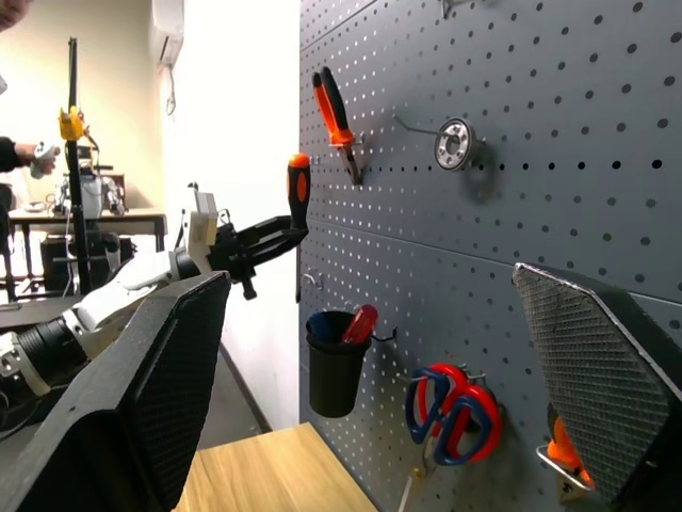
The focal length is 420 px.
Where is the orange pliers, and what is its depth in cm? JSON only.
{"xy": [330, 101], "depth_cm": 51.2}
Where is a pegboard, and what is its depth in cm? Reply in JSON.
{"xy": [567, 85], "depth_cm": 30.5}
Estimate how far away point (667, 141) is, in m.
0.253
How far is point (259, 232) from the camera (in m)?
0.444
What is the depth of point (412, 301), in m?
0.497
